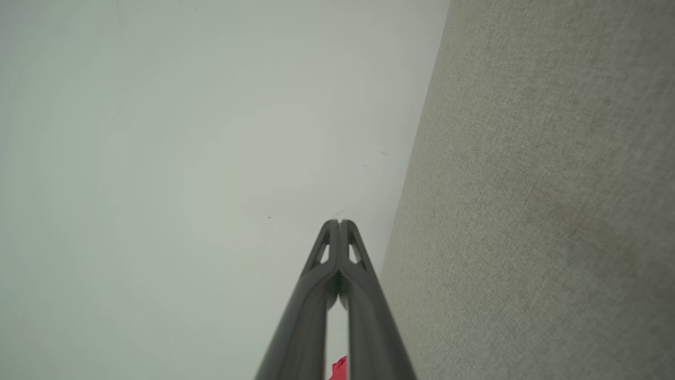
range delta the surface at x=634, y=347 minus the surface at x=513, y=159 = -7.6 cm
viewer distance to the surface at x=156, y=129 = 48.9 cm
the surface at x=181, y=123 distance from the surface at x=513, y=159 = 51.7 cm
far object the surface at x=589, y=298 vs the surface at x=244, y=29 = the surface at x=244, y=29
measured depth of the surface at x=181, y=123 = 49.1 cm
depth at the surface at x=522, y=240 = 16.0 cm
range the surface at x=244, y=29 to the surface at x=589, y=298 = 53.1 cm
